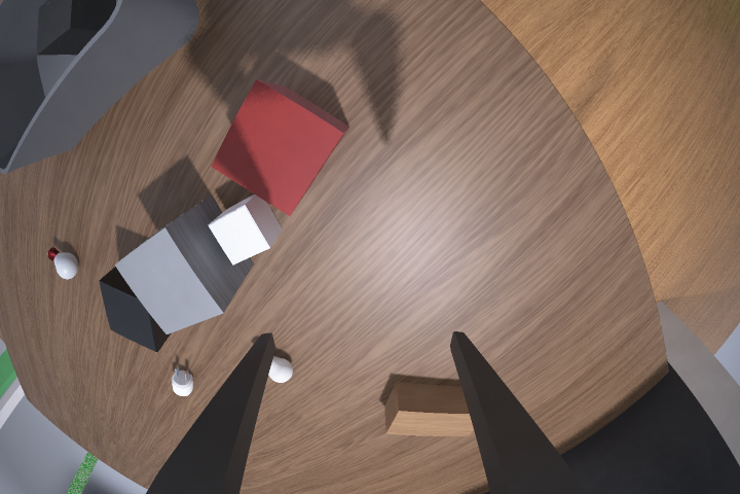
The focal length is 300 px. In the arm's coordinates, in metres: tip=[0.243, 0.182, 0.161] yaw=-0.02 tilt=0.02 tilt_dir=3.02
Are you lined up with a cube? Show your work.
Cube: at (246, 228)
Where the gripper would land: (364, 223)
Offset right in the image ≈ -0.073 m
Offset up in the image ≈ 0.011 m
Image right, in the arm's axes = (cos(yaw), sin(yaw)) = (cos(-0.02), sin(-0.02)) = (1.000, -0.020)
Image up, in the arm's axes = (-sin(yaw), cos(yaw)) = (0.020, 1.000)
Move = offset right × image right + offset up × image up = -0.073 × (1.000, -0.020) + 0.011 × (0.020, 1.000) = (-0.073, 0.012) m
New position = tip + move = (0.243, 0.182) + (-0.073, 0.012) = (0.170, 0.194) m
Length of the move = √((-0.073)² + 0.012²) = 0.074 m
Lined up (within 0.02 m)? 0.074 ≥ 0.02, so no
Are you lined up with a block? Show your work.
Block: at (427, 411)
Where the gripper would land: (364, 223)
Offset right in the image ≈ 0.057 m
Offset up in the image ≈ -0.173 m
Image right, in the arm's axes = (cos(yaw), sin(yaw)) = (cos(-0.02), sin(-0.02)) = (1.000, -0.020)
Image up, in the arm's axes = (-sin(yaw), cos(yaw)) = (0.020, 1.000)
Move = offset right × image right + offset up × image up = 0.057 × (1.000, -0.020) + (-0.173) × (0.020, 1.000) = (0.054, -0.174) m
New position = tip + move = (0.243, 0.182) + (0.054, -0.174) = (0.297, 0.008) m
Length of the move = √(0.054² + (-0.174)²) = 0.182 m
Lined up (within 0.02 m)? 0.182 ≥ 0.02, so no
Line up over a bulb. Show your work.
Bulb: at (281, 369)
Where the gripper would land: (364, 223)
Offset right in the image ≈ -0.076 m
Offset up in the image ≈ -0.131 m
Image right, in the arm's axes = (cos(yaw), sin(yaw)) = (cos(-0.02), sin(-0.02)) = (1.000, -0.020)
Image up, in the arm's axes = (-sin(yaw), cos(yaw)) = (0.020, 1.000)
Move = offset right × image right + offset up × image up = -0.076 × (1.000, -0.020) + (-0.131) × (0.020, 1.000) = (-0.079, -0.129) m
New position = tip + move = (0.243, 0.182) + (-0.079, -0.129) = (0.164, 0.053) m
Length of the move = √((-0.079)² + (-0.129)²) = 0.151 m
Already lined up (within 0.02 m)? 0.151 ≥ 0.02, so no
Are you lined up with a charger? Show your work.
Charger: at (182, 382)
Where the gripper would land: (364, 223)
Offset right in the image ≈ -0.203 m
Offset up in the image ≈ -0.174 m
Image right, in the arm's axes = (cos(yaw), sin(yaw)) = (cos(-0.02), sin(-0.02)) = (1.000, -0.020)
Image up, in the arm's axes = (-sin(yaw), cos(yaw)) = (0.020, 1.000)
Move = offset right × image right + offset up × image up = -0.203 × (1.000, -0.020) + (-0.174) × (0.020, 1.000) = (-0.206, -0.170) m
New position = tip + move = (0.243, 0.182) + (-0.206, -0.170) = (0.037, 0.012) m
Length of the move = √((-0.206)² + (-0.170)²) = 0.267 m
Lined up (within 0.02 m)? 0.267 ≥ 0.02, so no
